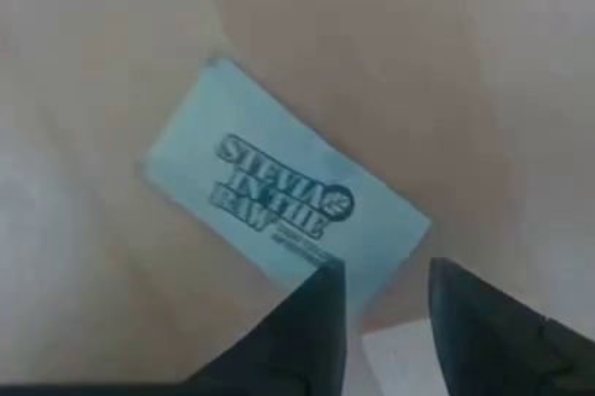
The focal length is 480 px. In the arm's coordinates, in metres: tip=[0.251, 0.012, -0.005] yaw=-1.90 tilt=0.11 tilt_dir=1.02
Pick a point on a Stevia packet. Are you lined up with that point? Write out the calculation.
Stevia packet: pixel (288, 198)
Where the gripper would land: (384, 270)
Gap right in the image ≈ -0.023 m
Gap up in the image ≈ 0.018 m
Image right, in the arm's axes = (cos(yaw), sin(yaw)) = (cos(-1.90), sin(-1.90)) = (-0.323, -0.946)
Image up, in the arm's axes = (-sin(yaw), cos(yaw)) = (0.946, -0.323)
Move = gap right × image right + gap up × image up = -0.023 × (-0.323, -0.946) + 0.018 × (0.946, -0.323) = (0.024, 0.016) m
New position = tip + move = (0.251, 0.012) + (0.024, 0.016) = (0.275, 0.028) m
Length of the move = √(0.024² + 0.016²) = 0.029 m
Lined up (within 0.02 m)? 0.029 ≥ 0.02, so no
